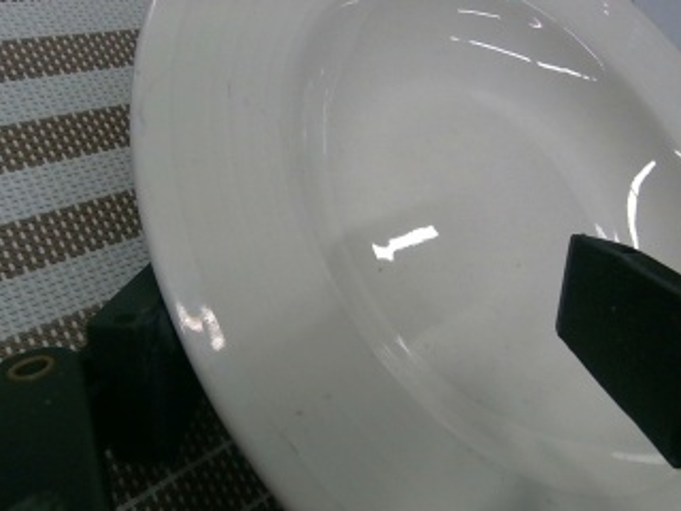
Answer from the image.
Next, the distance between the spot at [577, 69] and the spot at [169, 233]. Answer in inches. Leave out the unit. 6.5
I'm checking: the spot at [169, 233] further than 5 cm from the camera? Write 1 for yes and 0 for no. 1
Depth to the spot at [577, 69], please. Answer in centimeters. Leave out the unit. 17.0
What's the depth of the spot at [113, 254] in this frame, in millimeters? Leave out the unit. 100
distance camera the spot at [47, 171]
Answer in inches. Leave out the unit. 4.0
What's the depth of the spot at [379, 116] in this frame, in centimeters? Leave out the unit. 13.6
